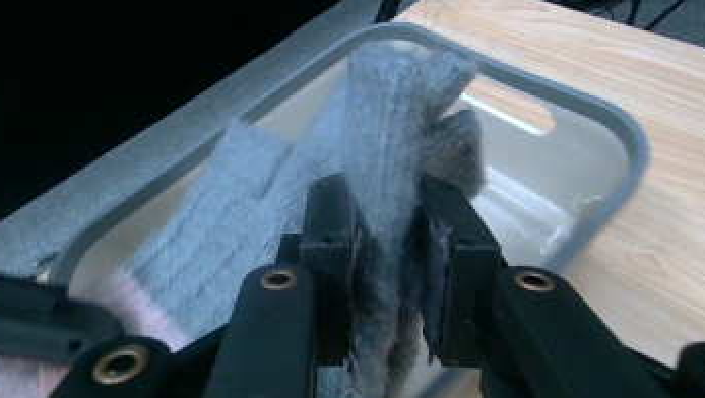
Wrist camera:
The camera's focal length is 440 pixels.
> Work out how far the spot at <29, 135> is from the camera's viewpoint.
1071 mm
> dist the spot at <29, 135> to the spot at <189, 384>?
1297 mm
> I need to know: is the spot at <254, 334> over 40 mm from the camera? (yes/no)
yes
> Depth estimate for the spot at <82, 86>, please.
1087 mm
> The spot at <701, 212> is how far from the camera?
268 mm
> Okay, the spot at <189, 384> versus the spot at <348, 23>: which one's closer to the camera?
the spot at <189, 384>
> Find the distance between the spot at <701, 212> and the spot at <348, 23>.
1499 mm
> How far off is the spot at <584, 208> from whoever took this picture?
262 mm
